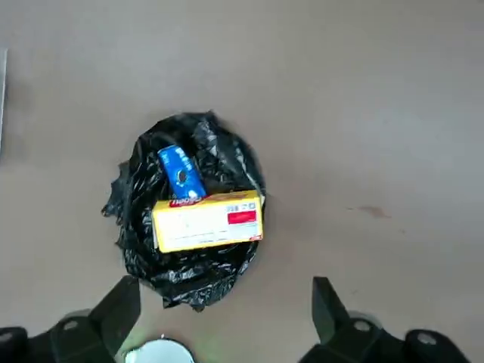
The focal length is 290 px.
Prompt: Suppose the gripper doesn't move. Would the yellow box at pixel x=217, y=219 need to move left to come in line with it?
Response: No

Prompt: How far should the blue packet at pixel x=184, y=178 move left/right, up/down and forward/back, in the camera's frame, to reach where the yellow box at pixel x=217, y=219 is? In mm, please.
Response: 64 mm right, 78 mm down, 5 mm back

